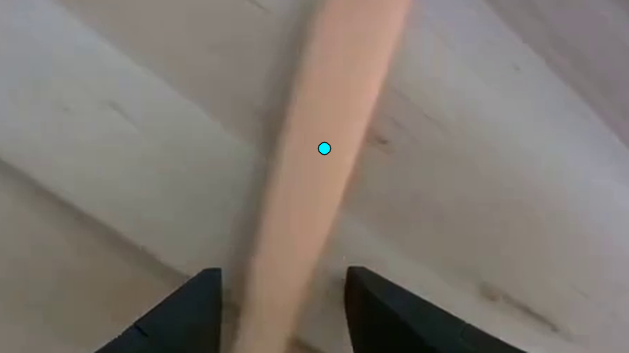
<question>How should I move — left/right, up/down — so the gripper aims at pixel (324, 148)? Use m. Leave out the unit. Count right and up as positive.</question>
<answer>+0.007, +0.032</answer>
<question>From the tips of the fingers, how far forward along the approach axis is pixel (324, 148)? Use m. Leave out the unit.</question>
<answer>0.011</answer>
